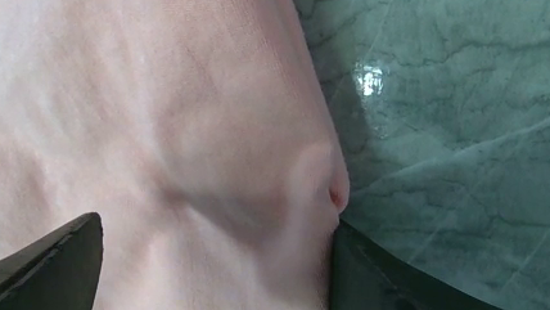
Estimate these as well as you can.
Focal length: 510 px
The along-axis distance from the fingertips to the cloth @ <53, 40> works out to 44 mm.
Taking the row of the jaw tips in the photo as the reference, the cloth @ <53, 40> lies above it.
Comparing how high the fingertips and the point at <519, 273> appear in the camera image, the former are higher.
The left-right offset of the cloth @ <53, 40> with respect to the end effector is 47 mm left.
